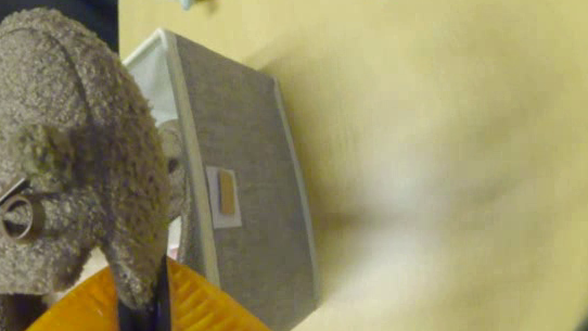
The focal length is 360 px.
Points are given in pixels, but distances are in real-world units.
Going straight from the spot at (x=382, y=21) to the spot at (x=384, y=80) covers seven centimetres.
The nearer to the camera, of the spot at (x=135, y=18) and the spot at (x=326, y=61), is the spot at (x=326, y=61).
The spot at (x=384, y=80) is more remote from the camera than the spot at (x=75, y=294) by twenty-two centimetres.
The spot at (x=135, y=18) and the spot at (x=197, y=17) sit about fourteen centimetres from each other.
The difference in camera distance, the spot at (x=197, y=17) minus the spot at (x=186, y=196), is twenty-four centimetres.
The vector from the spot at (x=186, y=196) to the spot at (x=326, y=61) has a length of twenty-three centimetres.
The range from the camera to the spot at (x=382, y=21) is thirty-two centimetres.
